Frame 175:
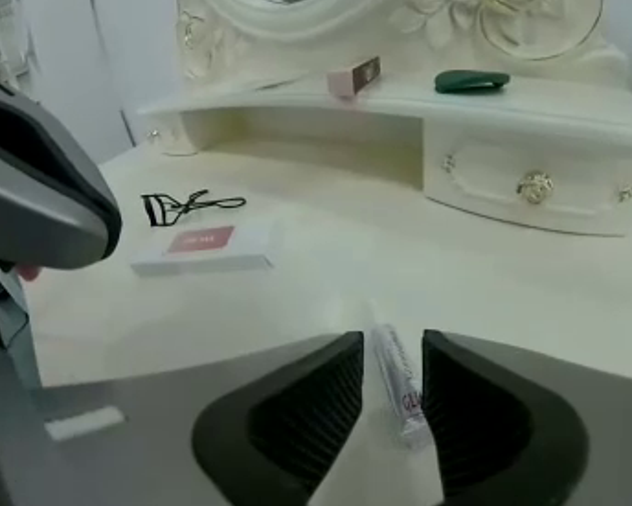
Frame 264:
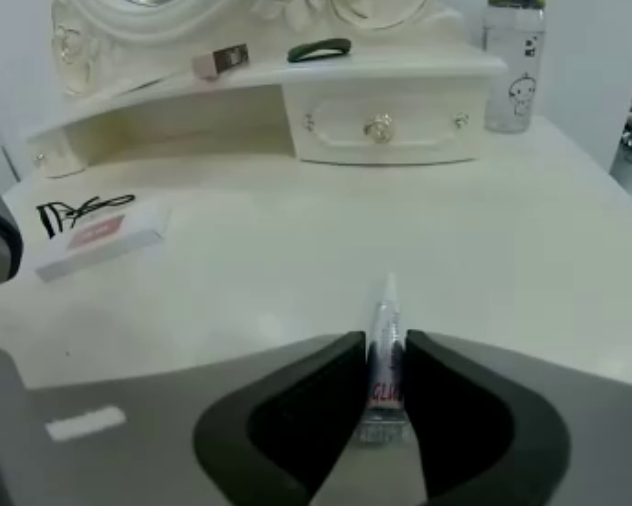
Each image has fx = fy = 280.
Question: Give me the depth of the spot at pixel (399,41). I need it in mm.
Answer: 228 mm

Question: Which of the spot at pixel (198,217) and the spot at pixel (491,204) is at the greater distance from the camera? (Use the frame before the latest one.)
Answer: the spot at pixel (198,217)

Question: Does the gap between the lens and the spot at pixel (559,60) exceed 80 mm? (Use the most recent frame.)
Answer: yes

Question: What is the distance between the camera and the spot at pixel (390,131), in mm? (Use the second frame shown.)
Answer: 192 mm

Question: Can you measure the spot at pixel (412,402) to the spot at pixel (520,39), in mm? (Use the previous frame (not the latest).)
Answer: 288 mm

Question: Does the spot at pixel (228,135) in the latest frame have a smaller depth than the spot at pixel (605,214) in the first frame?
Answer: no

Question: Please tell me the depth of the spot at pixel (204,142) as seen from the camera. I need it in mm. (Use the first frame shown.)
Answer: 442 mm

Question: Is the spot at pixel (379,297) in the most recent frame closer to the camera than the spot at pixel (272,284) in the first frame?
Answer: yes

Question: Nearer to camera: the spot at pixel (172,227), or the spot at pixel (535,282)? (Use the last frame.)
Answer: the spot at pixel (535,282)

